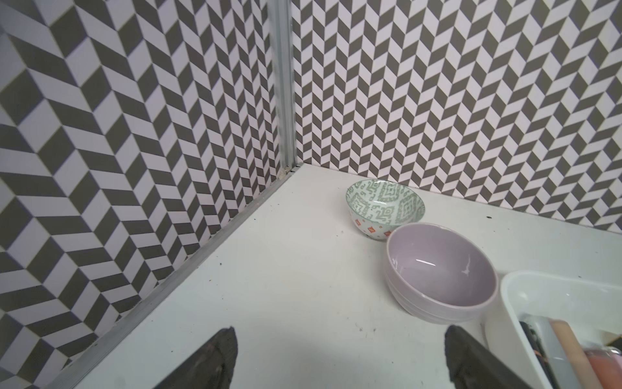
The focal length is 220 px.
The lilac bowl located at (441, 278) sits 24.6 cm from the gripper's fingertips.
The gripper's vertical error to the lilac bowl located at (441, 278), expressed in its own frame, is 11.9 cm down.
